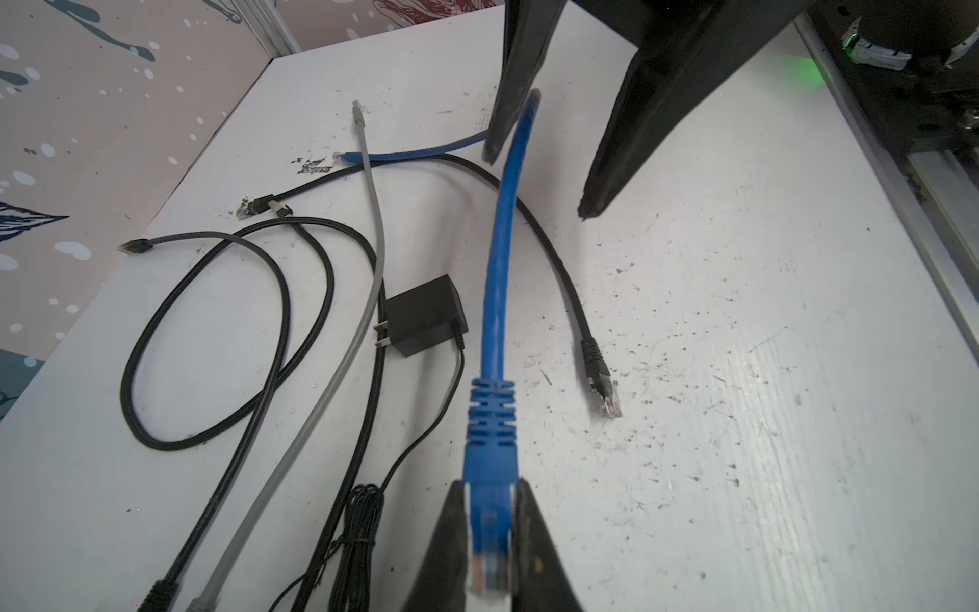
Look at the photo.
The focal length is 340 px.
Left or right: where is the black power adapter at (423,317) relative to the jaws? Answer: left
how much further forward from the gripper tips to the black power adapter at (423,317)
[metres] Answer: 0.137
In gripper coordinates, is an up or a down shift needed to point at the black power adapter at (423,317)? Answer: down
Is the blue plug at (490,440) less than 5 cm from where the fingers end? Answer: Yes.
